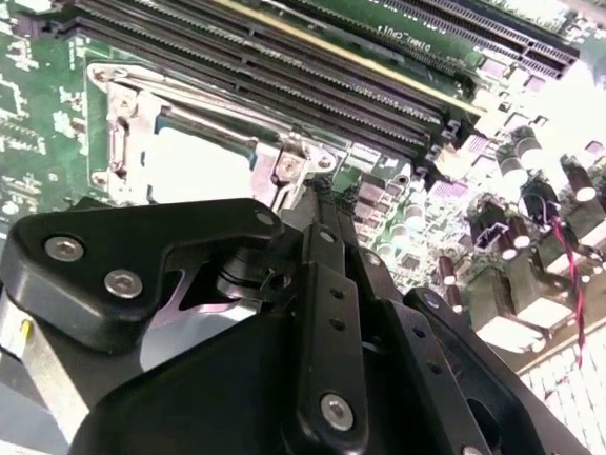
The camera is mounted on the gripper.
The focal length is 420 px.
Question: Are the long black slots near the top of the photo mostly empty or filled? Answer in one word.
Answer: Empty

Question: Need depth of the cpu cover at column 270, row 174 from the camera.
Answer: The scene depth at the cpu cover at column 270, row 174 is 172 millimetres.

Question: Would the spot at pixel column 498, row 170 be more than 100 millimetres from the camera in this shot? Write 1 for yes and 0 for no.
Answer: 1

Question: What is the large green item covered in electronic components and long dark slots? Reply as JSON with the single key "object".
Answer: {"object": "circuit board"}

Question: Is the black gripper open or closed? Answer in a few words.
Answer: It looks closed.

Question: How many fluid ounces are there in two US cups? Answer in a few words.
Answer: 16 fluid ounces

